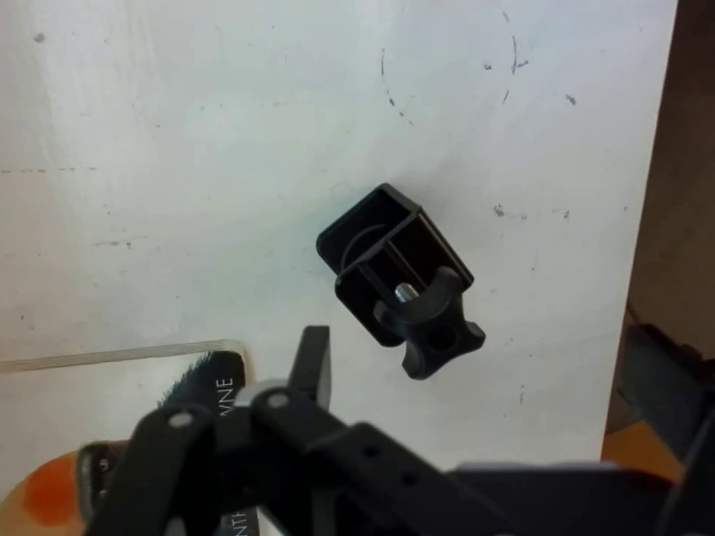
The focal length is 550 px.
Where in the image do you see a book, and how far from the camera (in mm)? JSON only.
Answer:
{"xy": [68, 432], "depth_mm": 303}

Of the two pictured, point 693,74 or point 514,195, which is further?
point 693,74

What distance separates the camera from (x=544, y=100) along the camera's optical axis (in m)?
0.297

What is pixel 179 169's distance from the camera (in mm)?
276

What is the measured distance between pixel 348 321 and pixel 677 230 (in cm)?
138.6

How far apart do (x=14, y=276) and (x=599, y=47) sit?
1.075 ft

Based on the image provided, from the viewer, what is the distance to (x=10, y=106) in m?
0.254

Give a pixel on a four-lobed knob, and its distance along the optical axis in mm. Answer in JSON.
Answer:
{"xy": [435, 328], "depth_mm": 203}

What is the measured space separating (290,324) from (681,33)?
53.10 inches

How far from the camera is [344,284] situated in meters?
0.241

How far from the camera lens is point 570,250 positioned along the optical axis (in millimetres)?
332

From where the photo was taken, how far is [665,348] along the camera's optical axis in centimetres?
13.6

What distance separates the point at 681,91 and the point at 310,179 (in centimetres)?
133.8

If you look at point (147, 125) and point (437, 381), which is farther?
point (437, 381)

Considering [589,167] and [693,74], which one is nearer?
[589,167]

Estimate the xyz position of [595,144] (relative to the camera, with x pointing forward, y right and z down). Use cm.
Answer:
(31.2, 13.8, -7.1)

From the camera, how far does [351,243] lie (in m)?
0.274

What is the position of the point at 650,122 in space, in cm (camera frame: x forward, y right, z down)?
(31.4, 17.2, -8.5)

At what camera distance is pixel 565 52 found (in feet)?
0.954
